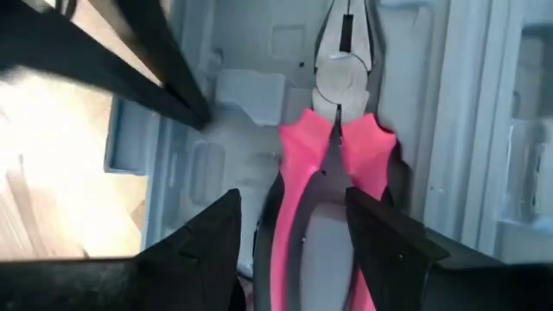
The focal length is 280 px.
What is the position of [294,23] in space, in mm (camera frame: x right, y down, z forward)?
(9, -61, 129)

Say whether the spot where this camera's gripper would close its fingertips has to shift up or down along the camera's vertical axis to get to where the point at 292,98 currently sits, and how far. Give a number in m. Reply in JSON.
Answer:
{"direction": "up", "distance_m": 0.043}

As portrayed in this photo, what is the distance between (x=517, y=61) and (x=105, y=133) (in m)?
0.204

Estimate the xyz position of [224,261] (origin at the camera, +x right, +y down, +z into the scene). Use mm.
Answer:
(-13, 26, 69)

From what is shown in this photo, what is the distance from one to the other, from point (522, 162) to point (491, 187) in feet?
0.048

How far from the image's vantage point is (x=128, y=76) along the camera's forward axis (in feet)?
0.326

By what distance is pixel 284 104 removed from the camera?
0.123 m

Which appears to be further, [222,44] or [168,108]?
[222,44]

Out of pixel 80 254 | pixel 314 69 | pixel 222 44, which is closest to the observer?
pixel 314 69

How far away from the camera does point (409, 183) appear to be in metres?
0.103

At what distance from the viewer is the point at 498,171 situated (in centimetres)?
9.1

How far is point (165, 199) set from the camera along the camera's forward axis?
0.455 feet

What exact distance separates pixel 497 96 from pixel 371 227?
0.199 ft

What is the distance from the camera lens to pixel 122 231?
0.553ft

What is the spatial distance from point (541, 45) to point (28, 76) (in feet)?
0.960

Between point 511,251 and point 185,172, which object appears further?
point 185,172

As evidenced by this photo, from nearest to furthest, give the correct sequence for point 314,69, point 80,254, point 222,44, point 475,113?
1. point 475,113
2. point 314,69
3. point 222,44
4. point 80,254

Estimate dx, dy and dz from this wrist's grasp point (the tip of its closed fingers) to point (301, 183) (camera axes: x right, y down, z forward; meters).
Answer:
(0.000, -0.007, 0.000)

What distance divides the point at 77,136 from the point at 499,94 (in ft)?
0.740

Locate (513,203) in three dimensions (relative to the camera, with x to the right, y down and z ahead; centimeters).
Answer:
(8.2, 1.7, 9.5)

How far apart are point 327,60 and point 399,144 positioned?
0.042 meters

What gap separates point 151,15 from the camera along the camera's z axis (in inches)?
3.83

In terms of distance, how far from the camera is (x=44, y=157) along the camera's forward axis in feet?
0.638

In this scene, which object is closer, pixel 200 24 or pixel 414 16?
pixel 414 16

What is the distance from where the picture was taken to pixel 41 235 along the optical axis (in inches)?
7.63

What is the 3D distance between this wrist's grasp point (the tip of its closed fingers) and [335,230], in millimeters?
18

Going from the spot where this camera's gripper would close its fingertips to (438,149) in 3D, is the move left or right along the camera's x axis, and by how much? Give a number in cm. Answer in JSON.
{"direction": "right", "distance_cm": 4.6}
